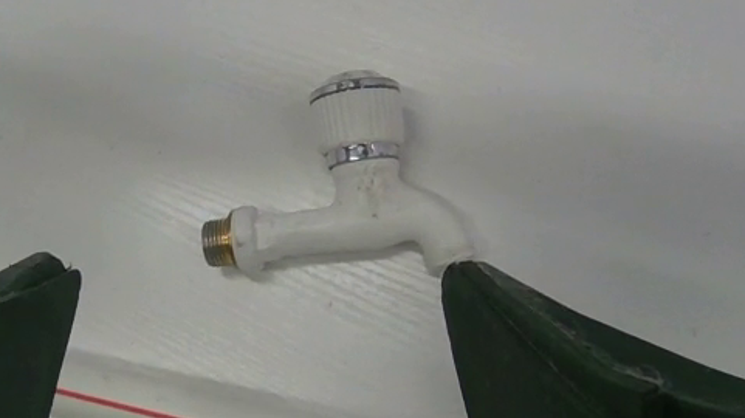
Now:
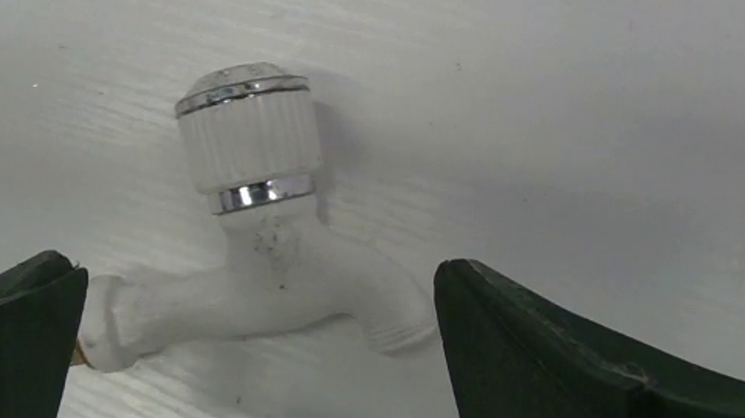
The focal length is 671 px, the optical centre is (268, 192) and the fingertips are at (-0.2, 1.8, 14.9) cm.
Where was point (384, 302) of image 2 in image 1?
[439, 234]
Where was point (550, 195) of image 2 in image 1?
[565, 175]
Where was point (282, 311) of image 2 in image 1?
[372, 234]
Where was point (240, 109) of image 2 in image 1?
[355, 96]
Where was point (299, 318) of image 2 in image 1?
[383, 240]
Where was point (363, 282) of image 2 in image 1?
[426, 219]
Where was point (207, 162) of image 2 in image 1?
[329, 128]
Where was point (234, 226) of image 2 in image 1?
[343, 173]
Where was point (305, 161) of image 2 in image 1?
[395, 135]
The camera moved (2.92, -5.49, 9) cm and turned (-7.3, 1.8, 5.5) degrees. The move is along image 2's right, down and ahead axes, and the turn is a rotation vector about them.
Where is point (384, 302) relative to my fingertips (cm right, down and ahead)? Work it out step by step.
Same point in image 1: (439, 234)
Lens distortion: small
Without the rotation = (439, 234) rotated by (7.3, -1.8, -5.5) degrees = (416, 133)
Parallax in y = 133 - 302 = -169 px
Pixels from centre = 133 - 192 = -59 px
Depth = (focal length × move down - pixels from centre × move ahead) / parallax = (671 × (-5.49) - (-59) × 9) / (-169) = (-3683.79 - (-531)) / (-169) = -3152.79 / (-169) = 18.7 cm
Right of the camera = (x - centre x) × depth / focal length = (384 - 268) × 18.7 / 671 = 3.2 cm
Down from the camera = (y - centre y) × depth / focal length = (302 - 192) × 18.7 / 671 = 3.1 cm
From the fingertips = (right, down, depth) - fingertips = (3.2, 3.1, 18.7) - (-0.2, 1.8, 14.9) = (3.4, 1.3, 3.8) cm
Between the fingers? no
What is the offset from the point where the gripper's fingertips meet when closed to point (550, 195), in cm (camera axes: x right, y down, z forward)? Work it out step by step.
Same point in image 1: (565, 175)
Lens distortion: small
Without the rotation = (565, 175) rotated by (7.3, -1.8, -5.5) degrees = (537, 62)
Parallax in y = 62 - 195 = -133 px
Pixels from centre = 62 - 192 = -130 px
Depth = (focal length × move down - pixels from centre × move ahead) / parallax = (671 × (-5.49) - (-130) × 9) / (-133) = (-3683.79 - (-1170)) / (-133) = -2513.79 / (-133) = 18.9 cm
Right of the camera = (x - centre x) × depth / focal length = (550 - 268) × 18.9 / 671 = 7.9 cm
Down from the camera = (y - centre y) × depth / focal length = (195 - 192) × 18.9 / 671 = 0.1 cm
From the fingertips = (right, down, depth) - fingertips = (7.9, 0.1, 18.9) - (-0.2, 1.8, 14.9) = (8.1, -1.7, 4.0) cm
Between the fingers? no
